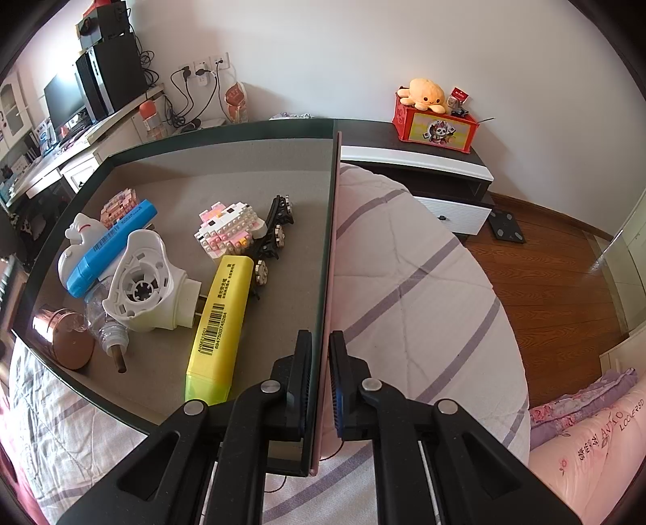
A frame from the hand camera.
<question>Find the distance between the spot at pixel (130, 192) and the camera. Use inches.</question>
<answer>7.8 inches</answer>
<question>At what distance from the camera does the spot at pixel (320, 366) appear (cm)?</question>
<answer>8.8 centimetres</answer>
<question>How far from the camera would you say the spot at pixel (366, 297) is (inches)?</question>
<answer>6.2 inches</answer>
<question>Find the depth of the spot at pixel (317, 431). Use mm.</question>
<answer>78 millimetres</answer>
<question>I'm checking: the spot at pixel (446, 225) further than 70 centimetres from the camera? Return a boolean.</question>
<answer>true</answer>
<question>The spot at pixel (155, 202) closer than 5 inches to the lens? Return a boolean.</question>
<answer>false</answer>
